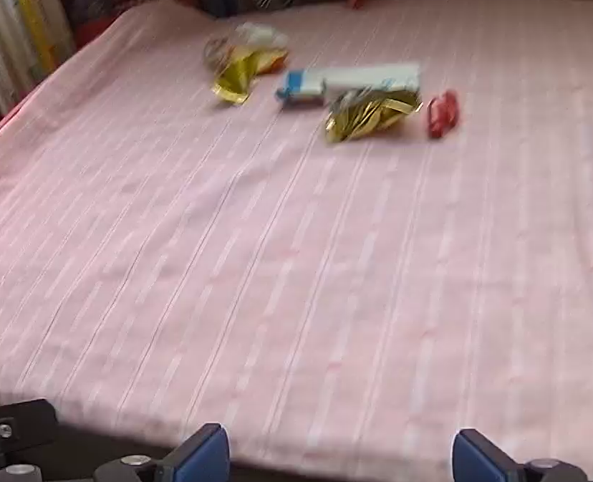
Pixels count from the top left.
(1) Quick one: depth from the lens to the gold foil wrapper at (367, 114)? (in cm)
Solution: The depth is 38.0 cm.
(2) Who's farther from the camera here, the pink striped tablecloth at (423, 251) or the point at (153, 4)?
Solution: The point at (153, 4), I'd say.
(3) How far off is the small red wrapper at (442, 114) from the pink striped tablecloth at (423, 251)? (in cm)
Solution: Estimated: 13.2 cm.
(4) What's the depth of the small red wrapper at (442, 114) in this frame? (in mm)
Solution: Depth: 376 mm.
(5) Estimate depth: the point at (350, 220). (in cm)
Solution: About 32.7 cm from the camera.
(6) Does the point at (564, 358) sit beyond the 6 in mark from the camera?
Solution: yes
